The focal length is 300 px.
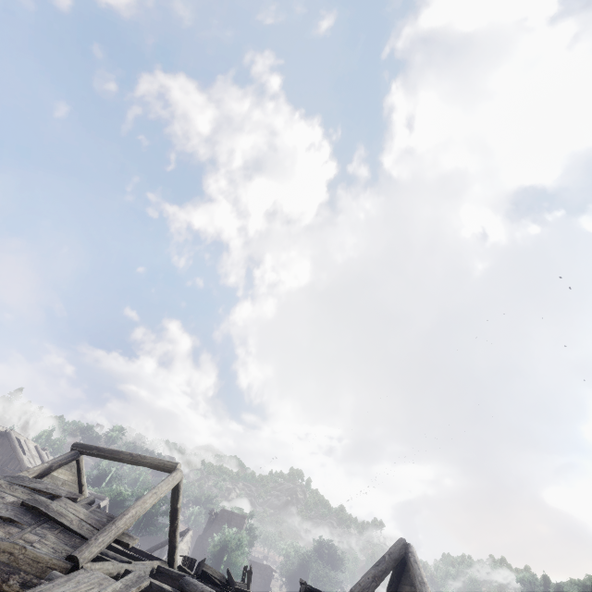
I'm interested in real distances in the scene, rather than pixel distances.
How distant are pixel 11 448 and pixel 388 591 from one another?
38.7m

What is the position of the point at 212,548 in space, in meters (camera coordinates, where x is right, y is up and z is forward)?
(-9.81, -29.54, 34.69)

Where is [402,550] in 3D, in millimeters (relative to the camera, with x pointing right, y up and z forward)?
(3798, -9060, 10523)

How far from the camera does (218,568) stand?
113 ft

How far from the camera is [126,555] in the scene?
12.1 meters

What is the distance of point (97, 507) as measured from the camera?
9.70 m

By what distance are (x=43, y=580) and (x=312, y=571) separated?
57.8 metres

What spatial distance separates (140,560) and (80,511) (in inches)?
196

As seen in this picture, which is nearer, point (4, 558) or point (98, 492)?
point (4, 558)

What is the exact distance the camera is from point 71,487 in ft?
42.2

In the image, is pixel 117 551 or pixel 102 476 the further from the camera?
pixel 102 476

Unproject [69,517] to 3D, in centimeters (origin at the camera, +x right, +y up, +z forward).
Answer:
(-663, -650, 868)

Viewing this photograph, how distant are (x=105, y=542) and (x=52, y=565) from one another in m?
1.17

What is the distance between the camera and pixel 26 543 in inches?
299

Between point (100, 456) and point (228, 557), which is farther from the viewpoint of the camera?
point (228, 557)

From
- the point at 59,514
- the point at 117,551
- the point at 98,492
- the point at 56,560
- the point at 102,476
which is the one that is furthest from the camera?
the point at 102,476

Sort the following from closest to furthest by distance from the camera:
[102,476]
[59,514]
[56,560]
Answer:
1. [56,560]
2. [59,514]
3. [102,476]

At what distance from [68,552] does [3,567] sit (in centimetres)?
128

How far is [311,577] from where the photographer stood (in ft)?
145

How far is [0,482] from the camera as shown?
9617 mm

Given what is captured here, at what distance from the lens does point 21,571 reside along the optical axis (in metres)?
7.02

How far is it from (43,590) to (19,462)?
3496 centimetres

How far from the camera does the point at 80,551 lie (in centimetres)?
739
